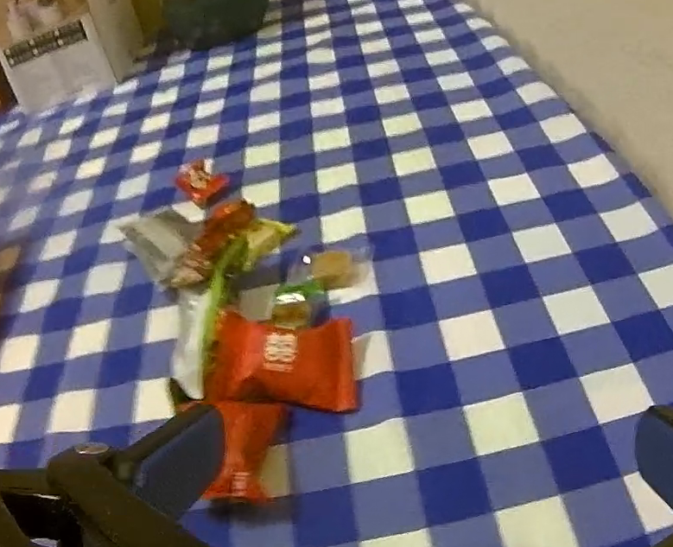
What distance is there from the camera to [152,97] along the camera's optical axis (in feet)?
2.084

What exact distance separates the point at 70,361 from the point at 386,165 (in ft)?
0.815

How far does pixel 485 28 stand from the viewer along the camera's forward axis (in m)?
0.593

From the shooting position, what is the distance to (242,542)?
0.841 feet

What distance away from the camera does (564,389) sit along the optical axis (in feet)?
0.912

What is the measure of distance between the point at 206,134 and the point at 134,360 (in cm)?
25.1

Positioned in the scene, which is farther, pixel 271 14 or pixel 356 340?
pixel 271 14

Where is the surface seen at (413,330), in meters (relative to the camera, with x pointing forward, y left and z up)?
(0.328, -0.039, -0.029)

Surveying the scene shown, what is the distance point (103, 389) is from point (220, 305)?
0.086 metres

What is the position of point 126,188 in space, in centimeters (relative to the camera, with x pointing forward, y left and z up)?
(50.3, 17.1, 6.7)

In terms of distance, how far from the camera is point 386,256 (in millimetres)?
376

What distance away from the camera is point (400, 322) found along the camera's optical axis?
1.095 feet

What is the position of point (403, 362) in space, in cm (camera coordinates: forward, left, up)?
(31.3, -3.2, -4.3)

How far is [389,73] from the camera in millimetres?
560

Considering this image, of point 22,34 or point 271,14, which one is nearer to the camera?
point 22,34

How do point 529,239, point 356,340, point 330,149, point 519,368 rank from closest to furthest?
1. point 519,368
2. point 356,340
3. point 529,239
4. point 330,149

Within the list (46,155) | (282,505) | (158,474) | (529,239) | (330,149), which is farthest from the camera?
(46,155)

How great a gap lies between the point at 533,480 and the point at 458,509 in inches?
1.32

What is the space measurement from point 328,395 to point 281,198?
0.185m

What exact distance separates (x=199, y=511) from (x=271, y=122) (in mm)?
349

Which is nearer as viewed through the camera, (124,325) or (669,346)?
(669,346)

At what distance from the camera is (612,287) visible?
31.6cm

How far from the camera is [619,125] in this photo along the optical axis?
39.7 centimetres
